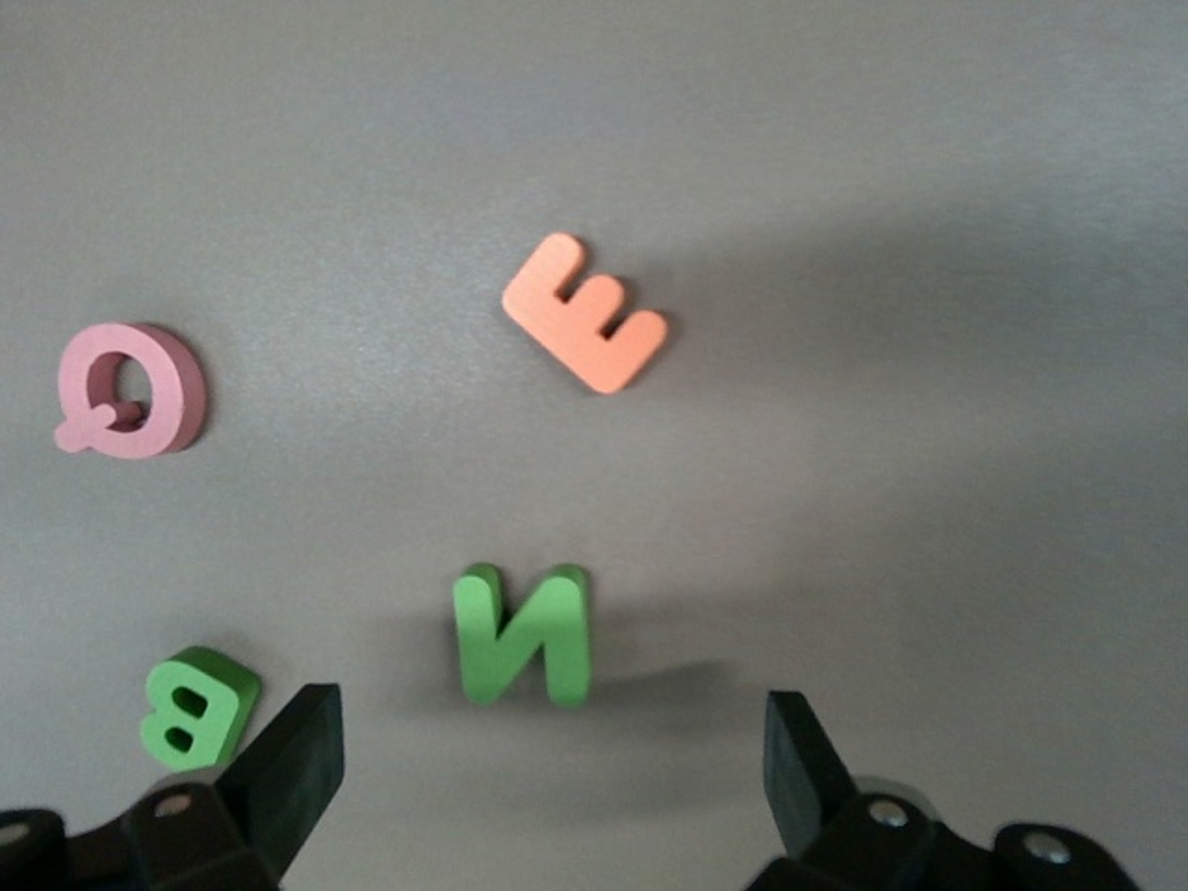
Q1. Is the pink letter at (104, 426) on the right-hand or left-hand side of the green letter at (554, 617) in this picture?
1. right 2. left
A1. 2

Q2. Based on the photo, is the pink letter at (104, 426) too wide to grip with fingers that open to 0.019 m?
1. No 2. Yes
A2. 2

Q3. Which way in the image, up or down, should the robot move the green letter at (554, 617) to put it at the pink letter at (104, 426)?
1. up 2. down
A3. 1

